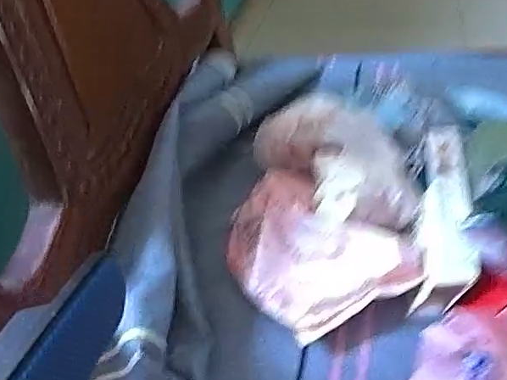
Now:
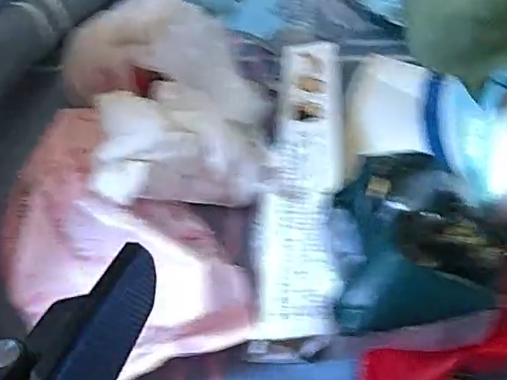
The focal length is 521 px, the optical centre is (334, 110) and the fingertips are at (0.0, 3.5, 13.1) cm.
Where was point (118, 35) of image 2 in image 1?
[300, 121]
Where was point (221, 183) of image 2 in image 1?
[392, 213]
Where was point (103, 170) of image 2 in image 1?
[323, 200]
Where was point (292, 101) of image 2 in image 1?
[435, 164]
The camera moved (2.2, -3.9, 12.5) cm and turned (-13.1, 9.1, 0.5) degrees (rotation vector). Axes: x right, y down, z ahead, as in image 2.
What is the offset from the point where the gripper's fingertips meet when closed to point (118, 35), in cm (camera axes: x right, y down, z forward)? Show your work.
In image 1: (300, 121)
Lens distortion: too large to triangulate
Estimated depth ≈ 23.1 cm
Right of the camera ≈ -10.3 cm
Down from the camera ≈ -3.6 cm
Offset = (right, down, depth) - fingertips = (-10.3, -3.6, 23.1) - (0.0, 3.5, 13.1) = (-10.3, -7.1, 10.0) cm
Between the fingers? no
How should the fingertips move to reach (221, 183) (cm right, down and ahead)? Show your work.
In image 1: (392, 213)
Lens distortion: small
Without the rotation = (392, 213) rotated by (13.1, -9.1, -0.5) degrees = (309, 92)
Disparity in y = 92 - 183 = -91 px
Pixels from centre = 92 - 110 = -18 px
Depth = (focal length * move down - pixels from centre * move ahead) / disparity = (521 * (-3.9) - (-18) * 12.5) / (-91) = (-2031.9 - (-225)) / (-91) = -1806.9 / (-91) = 19.9 cm
Right of the camera = (x - centre x) * depth / focal length = (221 - 334) * 19.9 / 521 = -4.3 cm
Down from the camera = (y - centre y) * depth / focal length = (183 - 110) * 19.9 / 521 = 2.8 cm
Offset = (right, down, depth) - fingertips = (-4.3, 2.8, 19.9) - (0.0, 3.5, 13.1) = (-4.3, -0.7, 6.8) cm
Between the fingers? no
